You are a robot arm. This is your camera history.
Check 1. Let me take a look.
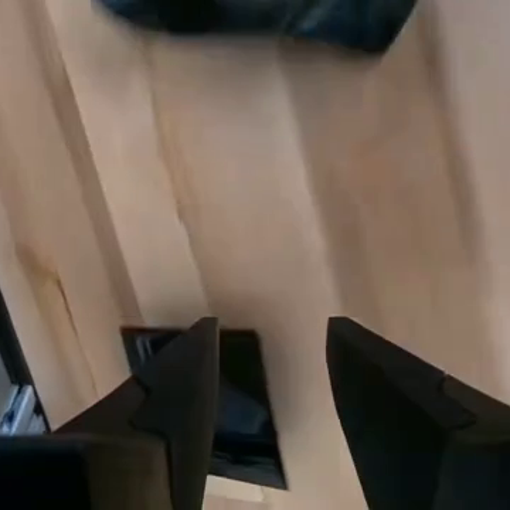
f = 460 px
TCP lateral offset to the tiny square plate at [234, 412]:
11 mm to the left
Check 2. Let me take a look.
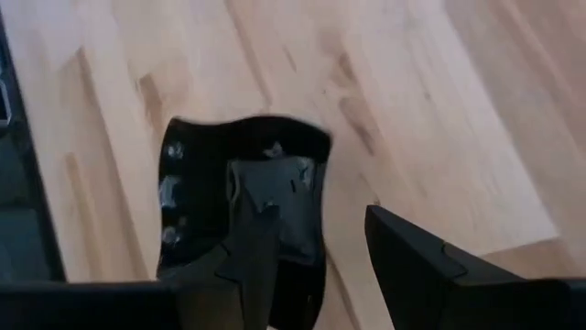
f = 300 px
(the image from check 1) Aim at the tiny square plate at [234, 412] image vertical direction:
down
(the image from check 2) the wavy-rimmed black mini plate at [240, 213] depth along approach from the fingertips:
19 mm
